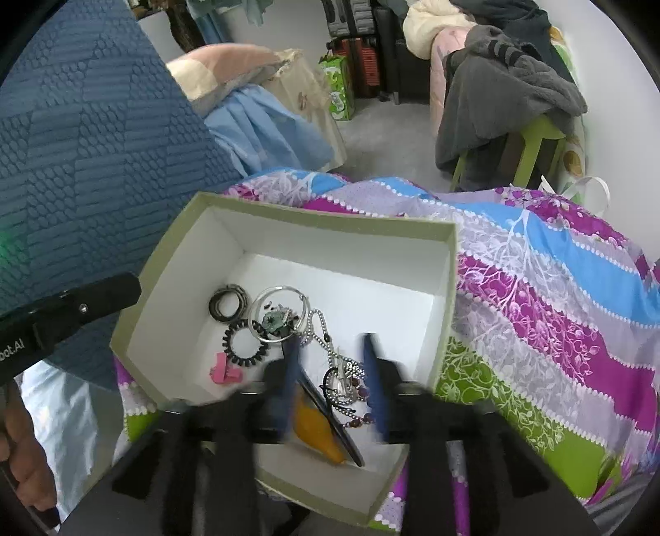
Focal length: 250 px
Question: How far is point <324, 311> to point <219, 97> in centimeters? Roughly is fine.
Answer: 35

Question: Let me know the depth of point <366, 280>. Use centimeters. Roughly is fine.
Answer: 25

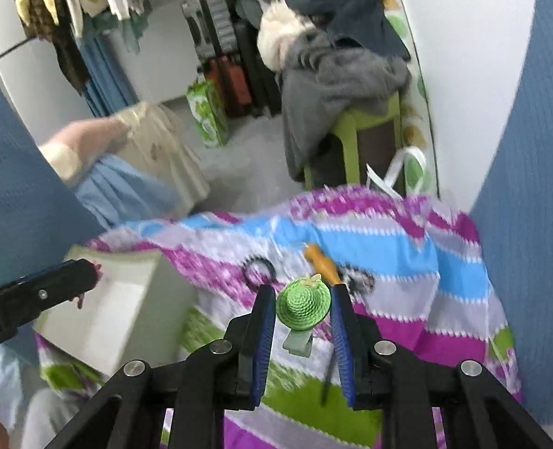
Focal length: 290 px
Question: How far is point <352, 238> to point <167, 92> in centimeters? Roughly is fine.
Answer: 243

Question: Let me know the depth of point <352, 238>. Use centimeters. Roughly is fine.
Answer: 41

